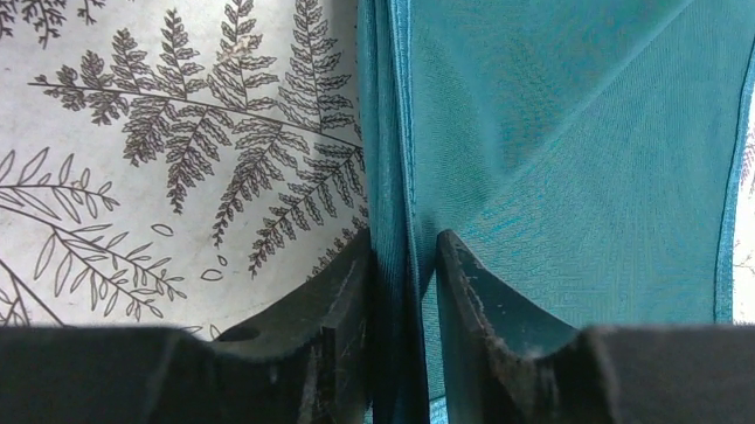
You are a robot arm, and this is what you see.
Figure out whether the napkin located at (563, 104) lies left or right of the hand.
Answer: right
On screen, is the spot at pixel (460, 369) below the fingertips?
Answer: yes
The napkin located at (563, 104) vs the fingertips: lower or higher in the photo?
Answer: higher
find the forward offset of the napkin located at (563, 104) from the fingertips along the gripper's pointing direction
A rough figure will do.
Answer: 6 centimeters
